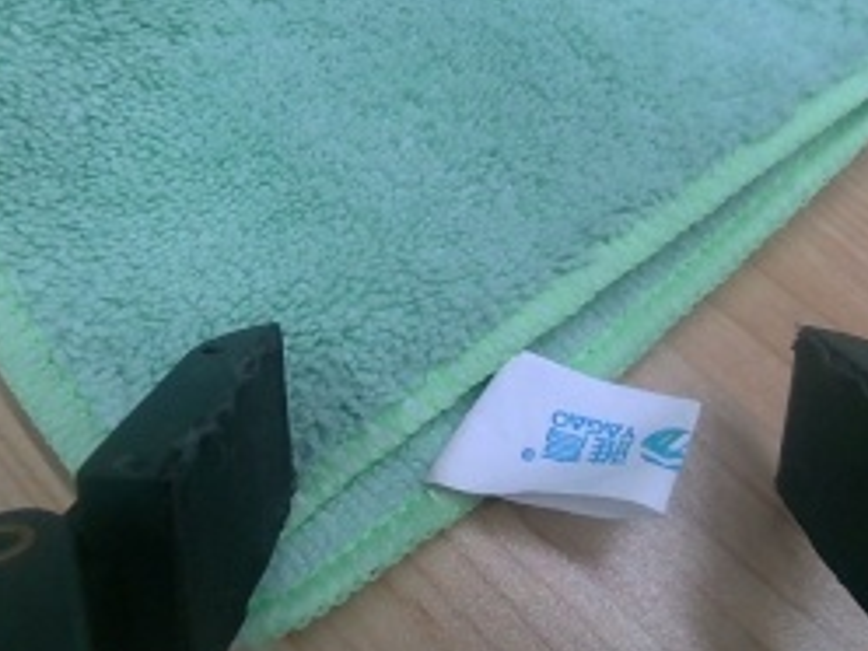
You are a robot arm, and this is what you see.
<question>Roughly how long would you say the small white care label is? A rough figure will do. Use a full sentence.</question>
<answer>Tip to tip, the small white care label measures about 3 centimetres.</answer>
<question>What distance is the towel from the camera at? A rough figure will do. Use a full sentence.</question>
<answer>The distance between the lens and the towel is 12 centimetres.</answer>
